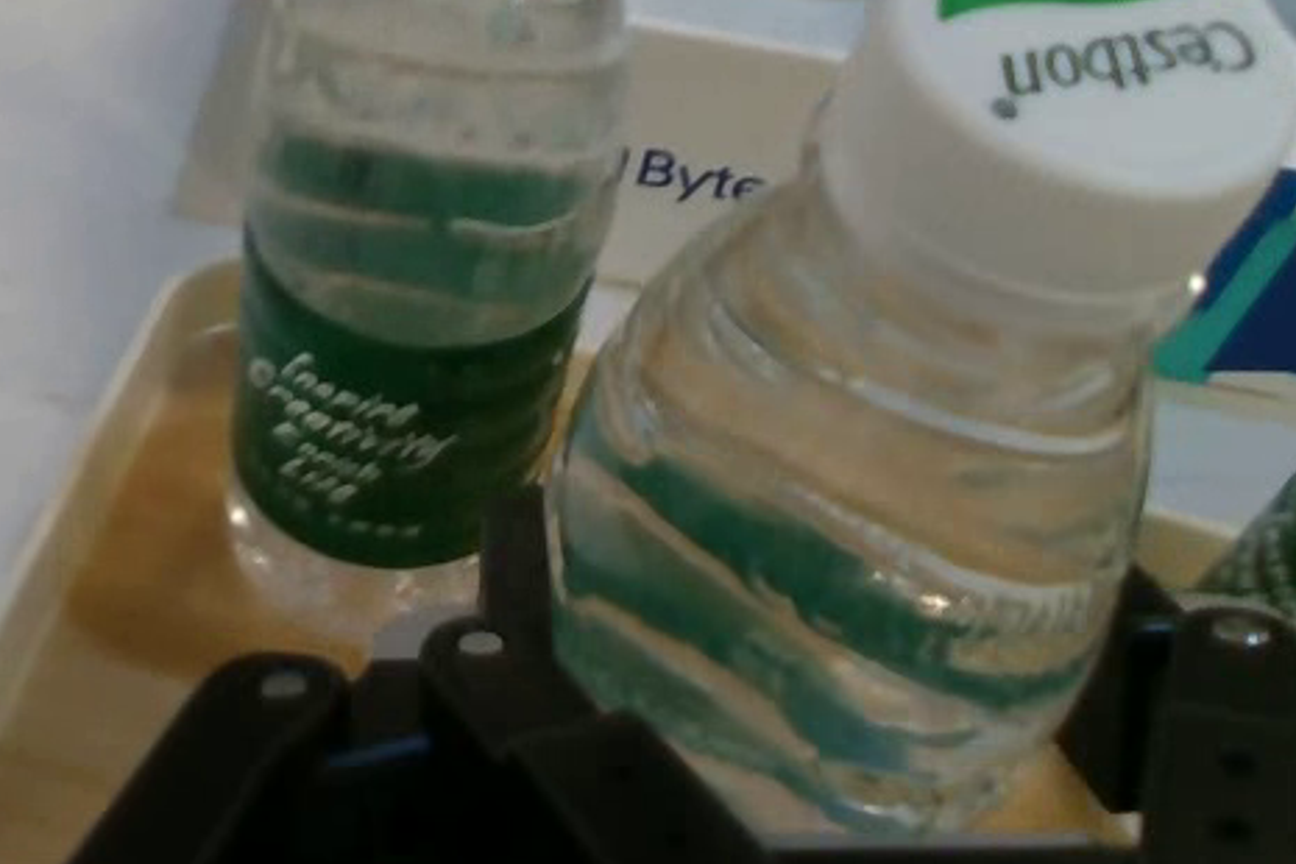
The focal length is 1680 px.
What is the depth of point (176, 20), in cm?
45.7
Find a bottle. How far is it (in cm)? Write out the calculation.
Position in the image: (441, 110)
Endpoints: (259, 123), (615, 173)
Apparent size = √((615 - 259)² + (173 - 123)²) = 359 px
Physical size ≈ 5.4 cm
Distance = focal length · physical size / apparent size = 1680 · 5.4 / 359 = 25.3 cm
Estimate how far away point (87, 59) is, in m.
0.443
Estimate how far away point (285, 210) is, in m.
0.255
